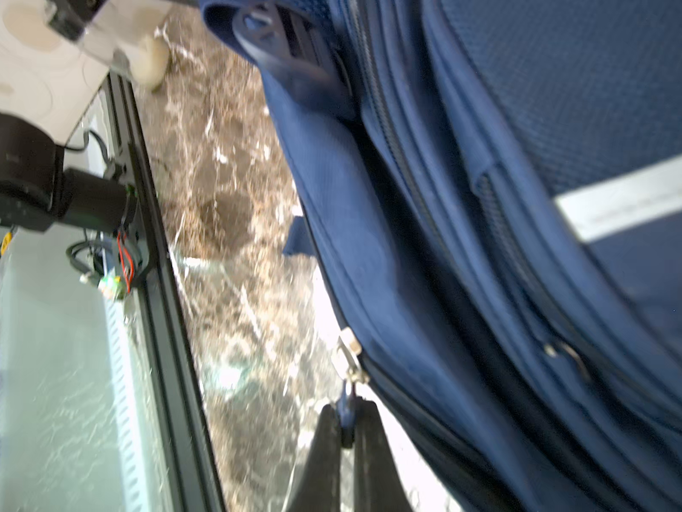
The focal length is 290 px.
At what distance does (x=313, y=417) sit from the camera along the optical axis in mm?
201

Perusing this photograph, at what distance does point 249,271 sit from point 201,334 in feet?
0.256

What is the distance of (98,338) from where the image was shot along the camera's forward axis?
0.368 meters

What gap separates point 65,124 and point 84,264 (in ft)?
1.142

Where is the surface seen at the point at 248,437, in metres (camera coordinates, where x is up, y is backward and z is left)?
(-0.133, -0.226, 0.072)

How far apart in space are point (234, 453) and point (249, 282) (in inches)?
5.03

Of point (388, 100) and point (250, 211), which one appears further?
point (250, 211)

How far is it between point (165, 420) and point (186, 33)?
44.6 cm

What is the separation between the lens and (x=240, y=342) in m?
0.248

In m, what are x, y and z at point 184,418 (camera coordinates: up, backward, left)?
(-0.138, -0.265, 0.142)

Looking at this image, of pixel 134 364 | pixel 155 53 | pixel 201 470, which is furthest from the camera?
pixel 155 53

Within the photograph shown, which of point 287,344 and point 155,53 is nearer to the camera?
point 287,344

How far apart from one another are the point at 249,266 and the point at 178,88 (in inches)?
10.94

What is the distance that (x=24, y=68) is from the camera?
470mm

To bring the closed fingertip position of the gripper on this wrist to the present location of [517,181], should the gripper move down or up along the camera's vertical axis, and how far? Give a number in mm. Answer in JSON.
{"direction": "up", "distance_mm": 64}

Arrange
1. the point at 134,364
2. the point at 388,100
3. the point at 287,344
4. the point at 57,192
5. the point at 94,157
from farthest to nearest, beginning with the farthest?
the point at 94,157, the point at 134,364, the point at 57,192, the point at 287,344, the point at 388,100

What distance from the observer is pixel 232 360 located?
25.0cm

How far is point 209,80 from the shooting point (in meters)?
0.344

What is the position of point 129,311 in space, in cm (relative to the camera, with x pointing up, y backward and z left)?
(-6.0, -33.7, 24.4)

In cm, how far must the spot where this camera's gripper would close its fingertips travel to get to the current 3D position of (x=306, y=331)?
12.4

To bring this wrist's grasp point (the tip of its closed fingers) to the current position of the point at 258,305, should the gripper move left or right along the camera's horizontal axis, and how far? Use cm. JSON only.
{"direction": "left", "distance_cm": 7.2}

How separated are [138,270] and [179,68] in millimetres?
255

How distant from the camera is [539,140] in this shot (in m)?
0.055

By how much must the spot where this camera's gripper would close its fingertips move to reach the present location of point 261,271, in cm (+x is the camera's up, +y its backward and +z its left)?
(3.8, -15.5, 7.1)

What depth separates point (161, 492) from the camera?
0.261 meters

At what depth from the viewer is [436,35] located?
66mm

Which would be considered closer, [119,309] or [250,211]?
[250,211]
